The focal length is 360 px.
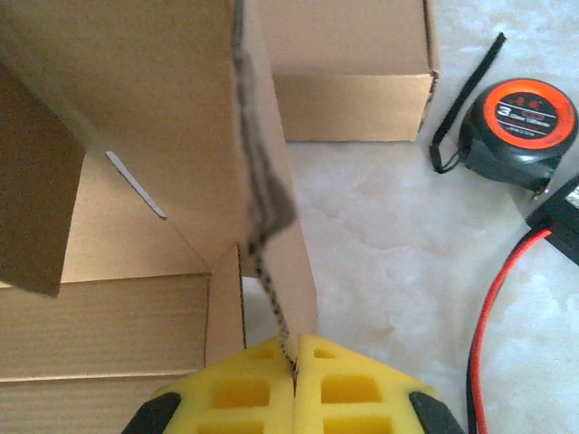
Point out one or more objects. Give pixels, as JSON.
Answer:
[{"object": "red cable", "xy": [484, 316]}]

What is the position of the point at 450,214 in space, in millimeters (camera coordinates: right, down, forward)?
(93, -4, 206)

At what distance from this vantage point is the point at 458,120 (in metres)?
0.232

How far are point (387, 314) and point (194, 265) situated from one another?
0.104m

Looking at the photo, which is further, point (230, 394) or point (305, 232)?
point (305, 232)

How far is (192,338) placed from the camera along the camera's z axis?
7.13 inches

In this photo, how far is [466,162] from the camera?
0.663 ft

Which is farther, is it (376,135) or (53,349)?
(376,135)

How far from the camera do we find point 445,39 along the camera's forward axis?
0.891 ft

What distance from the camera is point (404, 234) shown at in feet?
0.667

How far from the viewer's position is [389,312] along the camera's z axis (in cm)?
18.5

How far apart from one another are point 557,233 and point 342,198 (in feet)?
0.379

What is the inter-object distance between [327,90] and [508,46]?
0.162 m

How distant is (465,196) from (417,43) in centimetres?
9.2

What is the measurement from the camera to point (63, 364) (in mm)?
182

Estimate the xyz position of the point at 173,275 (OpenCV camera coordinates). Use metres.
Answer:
(-0.064, 0.030, 0.195)

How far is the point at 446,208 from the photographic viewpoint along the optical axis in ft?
0.682

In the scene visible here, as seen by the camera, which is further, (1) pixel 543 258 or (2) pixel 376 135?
(2) pixel 376 135
